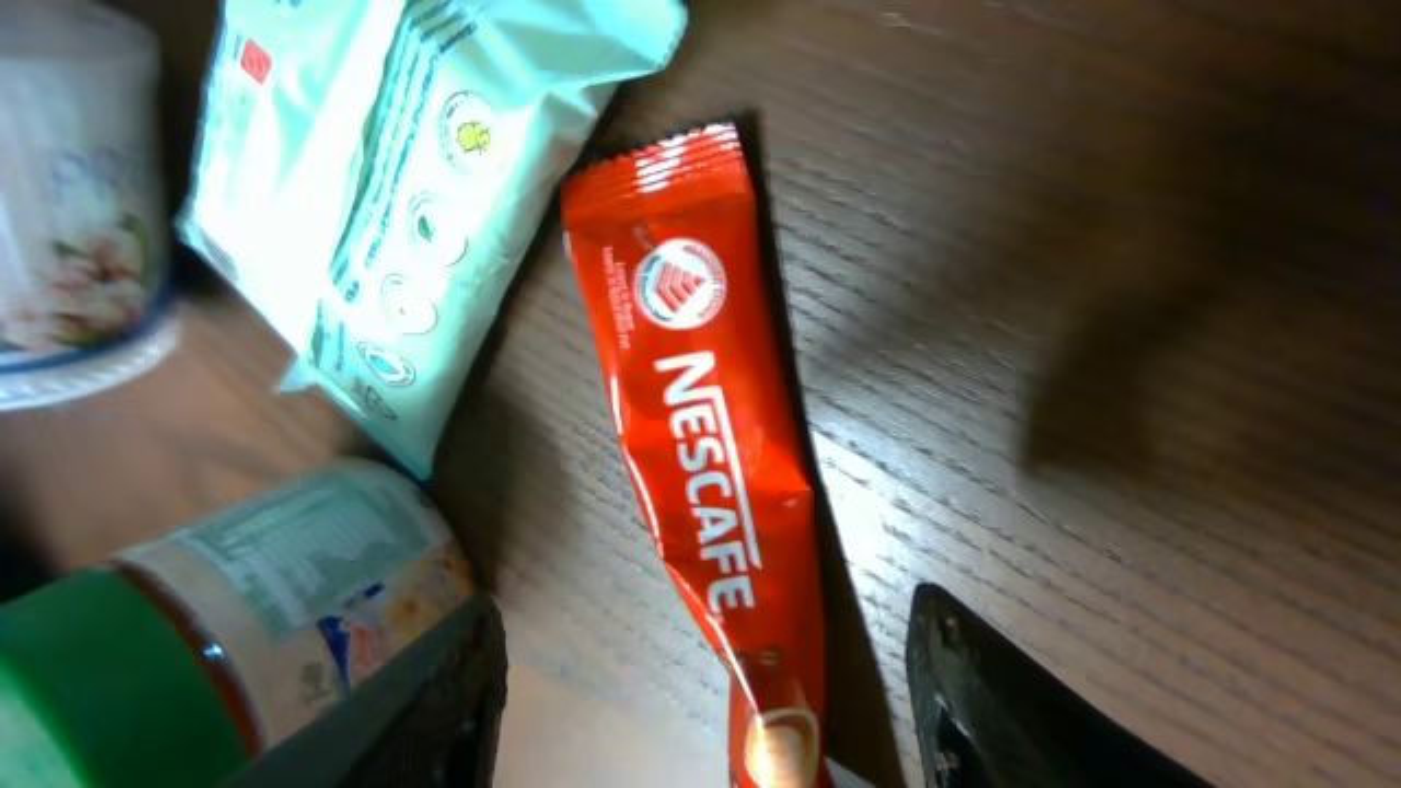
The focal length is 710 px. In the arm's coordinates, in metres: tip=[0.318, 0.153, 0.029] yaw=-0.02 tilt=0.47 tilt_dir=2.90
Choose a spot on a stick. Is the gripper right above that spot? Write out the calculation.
Stick: pixel (701, 458)
Going straight down, the gripper lands at: (773, 545)
Error right in the image ≈ -0.013 m
Error up in the image ≈ 0.015 m
Image right, in the arm's axes = (cos(yaw), sin(yaw)) = (cos(-0.02), sin(-0.02)) = (1.000, -0.020)
Image up, in the arm's axes = (-sin(yaw), cos(yaw)) = (0.020, 1.000)
Move = error right · image right + error up · image up = -0.013 · (1.000, -0.020) + 0.015 · (0.020, 1.000) = (-0.013, 0.015) m
New position = tip + move = (0.318, 0.153) + (-0.013, 0.015) = (0.305, 0.168) m
Distance to move = √((-0.013)² + 0.015²) = 0.01985 m
Lined up (within 0.02 m)? 0.01985 < 0.02, so yes
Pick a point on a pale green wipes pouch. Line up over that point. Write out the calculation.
Pale green wipes pouch: pixel (417, 198)
Going straight down, the gripper lands at: (773, 545)
Error right in the image ≈ -0.057 m
Error up in the image ≈ 0.057 m
Image right, in the arm's axes = (cos(yaw), sin(yaw)) = (cos(-0.02), sin(-0.02)) = (1.000, -0.020)
Image up, in the arm's axes = (-sin(yaw), cos(yaw)) = (0.020, 1.000)
Move = error right · image right + error up · image up = -0.057 · (1.000, -0.020) + 0.057 · (0.020, 1.000) = (-0.056, 0.058) m
New position = tip + move = (0.318, 0.153) + (-0.056, 0.058) = (0.262, 0.211) m
Distance to move = √((-0.056)² + 0.058²) = 0.081 m
Already lined up (within 0.02 m)? 0.081 ≥ 0.02, so no
